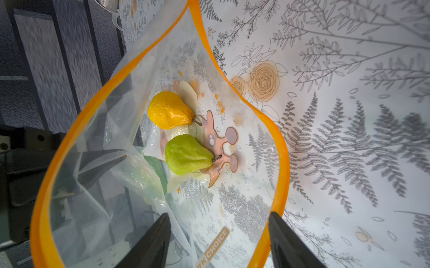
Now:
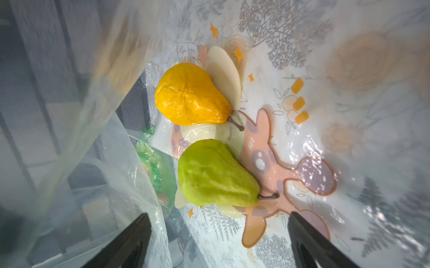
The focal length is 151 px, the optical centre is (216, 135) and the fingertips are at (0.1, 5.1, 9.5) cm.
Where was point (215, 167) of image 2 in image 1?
[186, 146]
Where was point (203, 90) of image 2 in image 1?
[176, 104]
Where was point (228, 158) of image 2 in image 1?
[194, 142]
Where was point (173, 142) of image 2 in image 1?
[161, 146]
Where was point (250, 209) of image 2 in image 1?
[211, 169]
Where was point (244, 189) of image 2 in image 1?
[204, 156]
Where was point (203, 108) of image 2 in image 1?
[177, 115]
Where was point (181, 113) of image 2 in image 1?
[164, 119]
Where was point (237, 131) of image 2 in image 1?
[199, 127]
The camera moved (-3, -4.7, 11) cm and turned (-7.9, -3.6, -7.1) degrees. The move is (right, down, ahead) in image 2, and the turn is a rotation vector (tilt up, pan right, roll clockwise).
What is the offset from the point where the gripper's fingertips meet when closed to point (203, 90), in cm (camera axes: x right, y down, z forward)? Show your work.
In image 1: (176, 104)
Lens distortion: small, but non-square pixels can throw off triangulation
Estimated depth ≈ 15.4 cm
Right of the camera ≈ -1.4 cm
Down from the camera ≈ -4.3 cm
Offset = (right, down, depth) − fingertips = (-1.4, -4.3, 15.4) − (0.1, 5.1, 9.5) = (-1.5, -9.4, 5.9) cm
Is that point where the fingertips would close? no
